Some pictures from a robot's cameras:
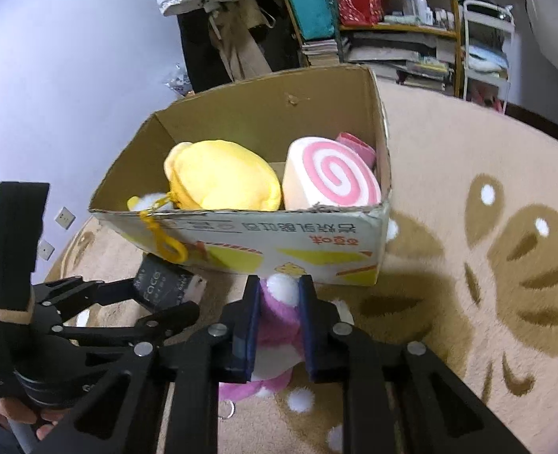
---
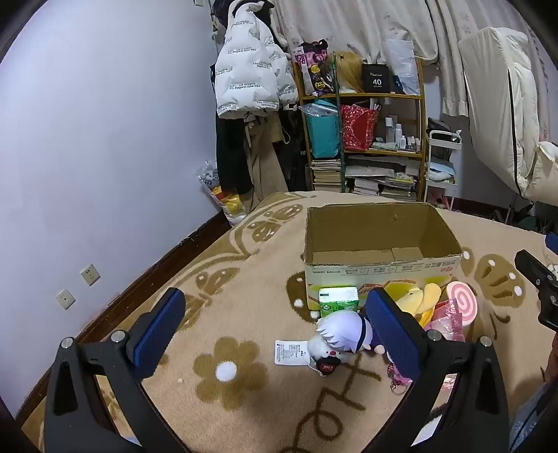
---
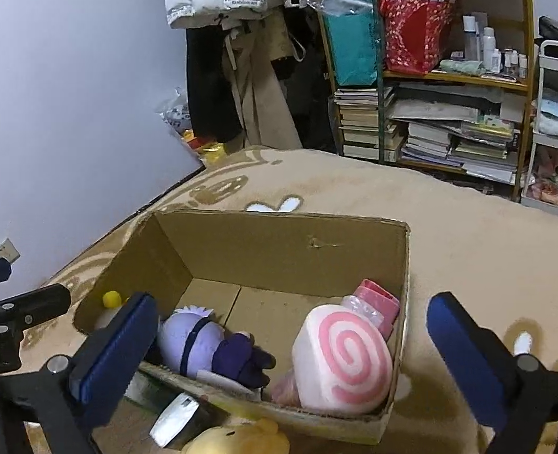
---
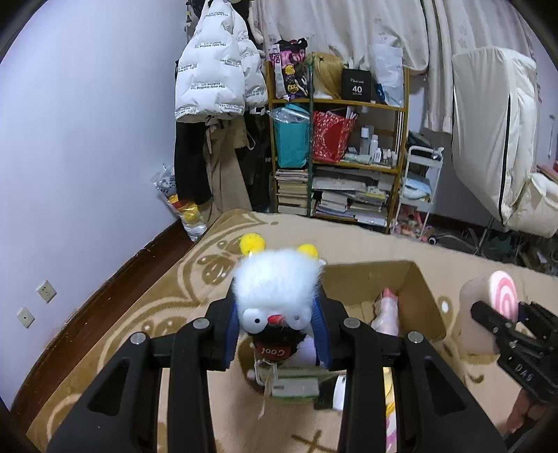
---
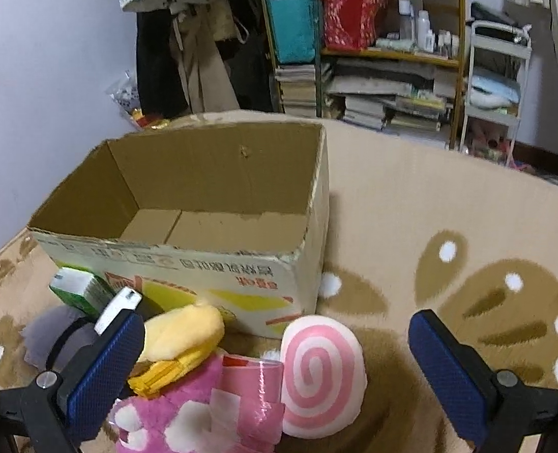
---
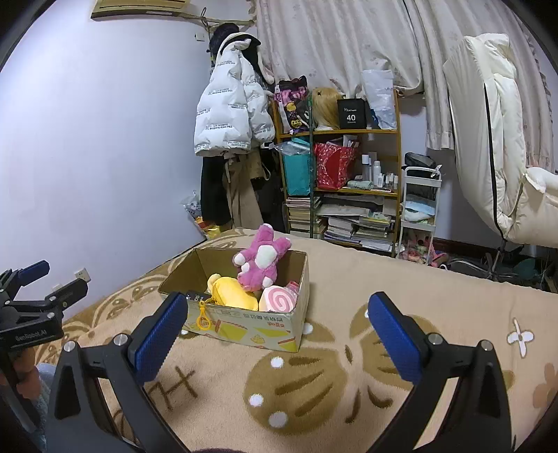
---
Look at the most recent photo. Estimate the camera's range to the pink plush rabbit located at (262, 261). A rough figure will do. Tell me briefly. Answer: Roughly 35 centimetres.
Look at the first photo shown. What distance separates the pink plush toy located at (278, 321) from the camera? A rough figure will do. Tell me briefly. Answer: Looks like 11 centimetres.
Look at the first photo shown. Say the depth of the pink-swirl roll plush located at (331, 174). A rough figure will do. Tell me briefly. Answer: Approximately 14 centimetres.
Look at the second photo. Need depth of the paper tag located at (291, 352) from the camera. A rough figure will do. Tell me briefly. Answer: 27 centimetres, roughly.
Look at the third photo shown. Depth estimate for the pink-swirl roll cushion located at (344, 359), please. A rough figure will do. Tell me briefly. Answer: About 19 centimetres.
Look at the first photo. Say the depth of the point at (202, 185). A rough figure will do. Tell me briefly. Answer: Looks like 16 centimetres.
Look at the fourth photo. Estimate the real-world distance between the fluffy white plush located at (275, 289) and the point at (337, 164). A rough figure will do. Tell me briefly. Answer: About 105 centimetres apart.
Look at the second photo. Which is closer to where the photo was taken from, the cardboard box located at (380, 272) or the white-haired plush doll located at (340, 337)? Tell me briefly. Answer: Looks like the white-haired plush doll.
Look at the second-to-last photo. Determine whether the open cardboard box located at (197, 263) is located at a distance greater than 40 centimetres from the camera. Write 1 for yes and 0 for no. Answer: 0
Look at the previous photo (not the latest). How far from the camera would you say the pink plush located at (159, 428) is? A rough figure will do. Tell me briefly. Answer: Around 16 centimetres.
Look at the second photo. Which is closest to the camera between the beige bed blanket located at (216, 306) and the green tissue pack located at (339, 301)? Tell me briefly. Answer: The green tissue pack is closer to the camera.
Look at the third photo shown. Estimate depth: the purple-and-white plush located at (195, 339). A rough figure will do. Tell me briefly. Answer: I'd say 26 centimetres.
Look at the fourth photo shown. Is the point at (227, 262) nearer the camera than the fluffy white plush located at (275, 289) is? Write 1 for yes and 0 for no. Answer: 0
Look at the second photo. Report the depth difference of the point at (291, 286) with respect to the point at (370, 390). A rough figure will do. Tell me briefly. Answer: by 18 centimetres
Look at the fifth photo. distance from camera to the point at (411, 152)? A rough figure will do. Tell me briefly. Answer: I'd estimate 42 centimetres.
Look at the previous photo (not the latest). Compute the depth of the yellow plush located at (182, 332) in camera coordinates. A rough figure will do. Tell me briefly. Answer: 17 centimetres or so.
